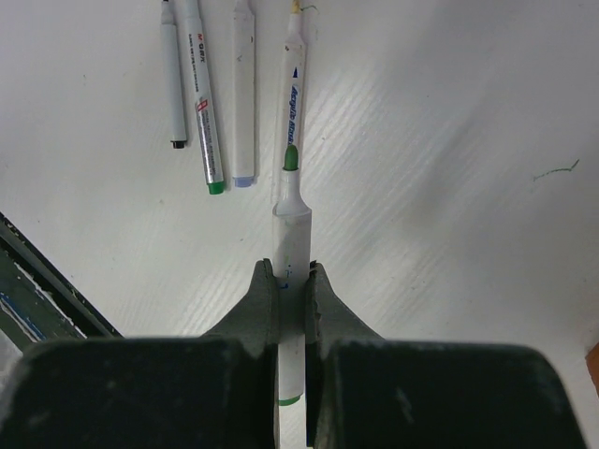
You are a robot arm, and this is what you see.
> Depth of the spot at pixel (372, 130) from the viewer? Round it.
~18 cm
> Depth of the spot at pixel (314, 70) from the viewer? Round it.
~19 cm
> Depth of the spot at pixel (560, 252) from the viewer? Round it.
~16 cm
> Depth of the spot at pixel (309, 93) from the viewer? Round it.
~19 cm
> Depth of the spot at pixel (440, 105) from the viewer? Round it.
~16 cm
> Depth of the spot at pixel (328, 94) from the viewer? Round it.
~19 cm
> Looking at this photo, what's the depth of the spot at pixel (487, 309)? Round it.
~18 cm
